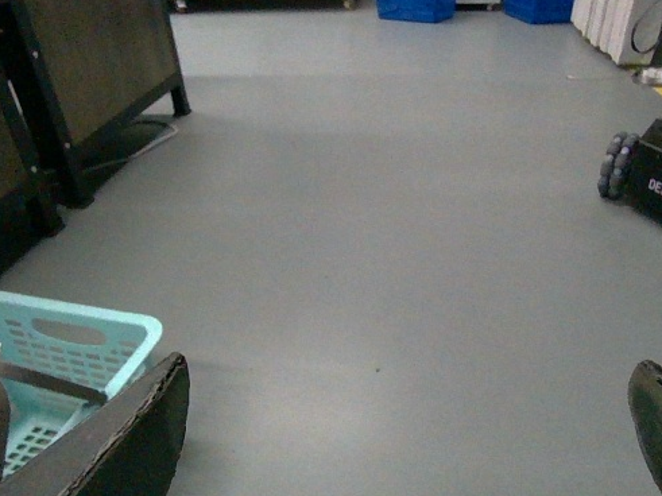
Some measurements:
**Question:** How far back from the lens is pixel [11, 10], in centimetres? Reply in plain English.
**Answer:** The range from the camera to pixel [11, 10] is 108.0 cm.

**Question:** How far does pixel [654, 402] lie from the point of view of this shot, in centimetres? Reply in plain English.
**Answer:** From the viewpoint of this photo, pixel [654, 402] is 8.7 cm away.

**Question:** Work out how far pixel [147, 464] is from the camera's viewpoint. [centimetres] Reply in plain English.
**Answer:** Along the camera's viewing axis, pixel [147, 464] is 8.3 cm out.

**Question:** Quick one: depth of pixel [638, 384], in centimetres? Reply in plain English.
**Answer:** Pixel [638, 384] appears at a camera distance of 9.3 cm.

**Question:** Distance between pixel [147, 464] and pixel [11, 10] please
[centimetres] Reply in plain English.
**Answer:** Pixel [11, 10] lies at a distance from pixel [147, 464] of about 126.0 cm.

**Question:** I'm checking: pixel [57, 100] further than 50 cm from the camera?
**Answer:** Yes

